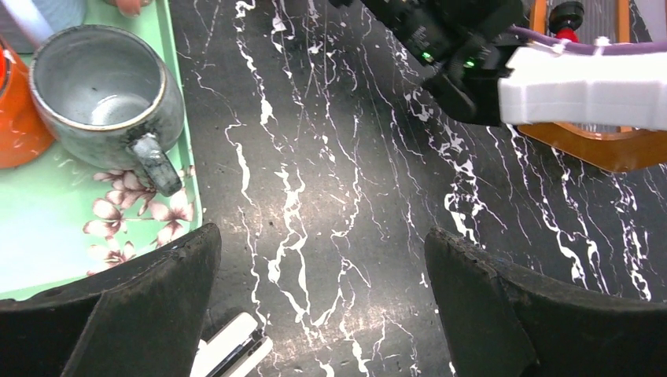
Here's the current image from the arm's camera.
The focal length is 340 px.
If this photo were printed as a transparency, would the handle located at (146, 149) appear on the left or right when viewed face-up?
left
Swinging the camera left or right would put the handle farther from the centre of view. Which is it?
right
